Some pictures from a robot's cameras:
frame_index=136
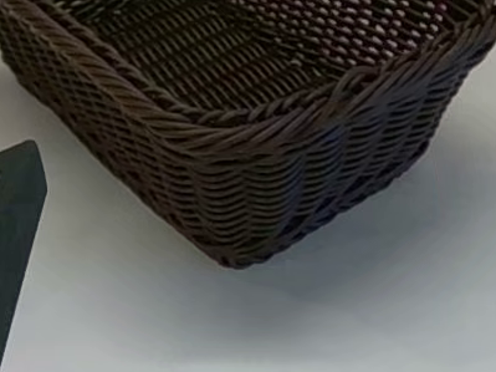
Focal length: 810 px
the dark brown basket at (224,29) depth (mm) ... 534
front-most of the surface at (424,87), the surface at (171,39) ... surface at (424,87)
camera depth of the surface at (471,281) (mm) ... 372
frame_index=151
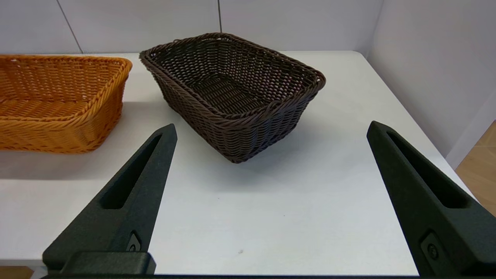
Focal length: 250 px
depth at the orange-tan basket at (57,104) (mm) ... 493
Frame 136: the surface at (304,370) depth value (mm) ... 338
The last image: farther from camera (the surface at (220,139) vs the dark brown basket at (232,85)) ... dark brown basket at (232,85)
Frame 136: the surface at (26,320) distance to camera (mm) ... 367
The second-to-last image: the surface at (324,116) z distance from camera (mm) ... 316
